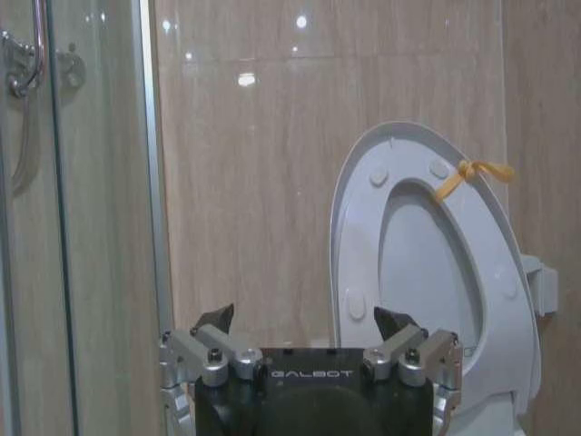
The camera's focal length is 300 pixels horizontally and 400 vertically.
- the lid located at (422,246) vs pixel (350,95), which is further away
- Pixel (350,95)
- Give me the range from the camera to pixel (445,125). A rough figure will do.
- About 0.93 m
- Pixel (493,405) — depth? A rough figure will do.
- About 0.56 m
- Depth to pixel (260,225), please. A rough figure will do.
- About 0.88 m
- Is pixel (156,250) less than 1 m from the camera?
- Yep
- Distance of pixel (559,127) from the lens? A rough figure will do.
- About 0.78 m
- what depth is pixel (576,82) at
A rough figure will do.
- About 0.73 m
